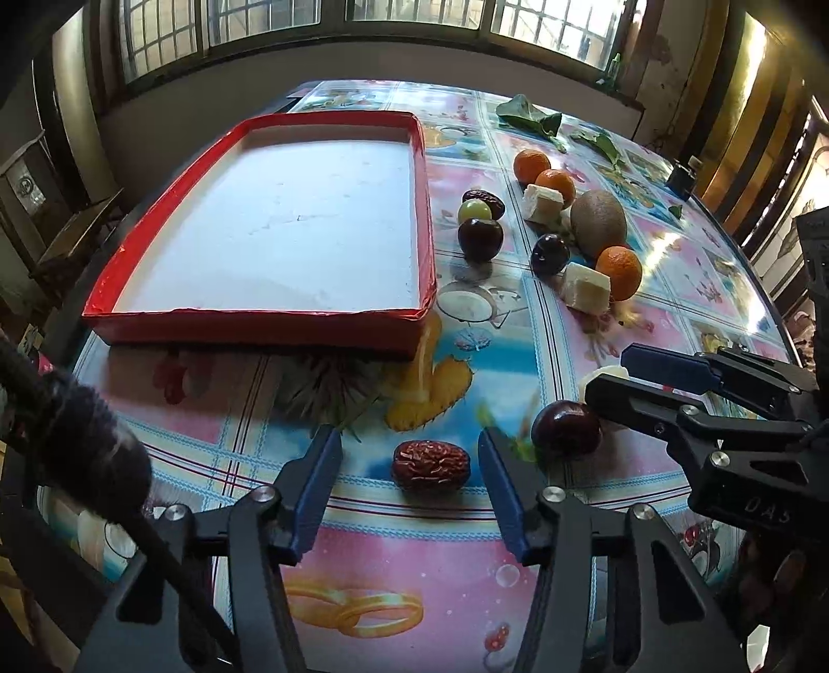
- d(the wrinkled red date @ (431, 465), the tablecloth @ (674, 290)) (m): 0.260
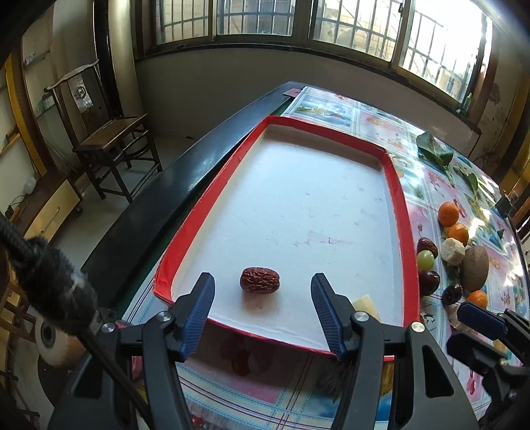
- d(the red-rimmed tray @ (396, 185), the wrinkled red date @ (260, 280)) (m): 0.206
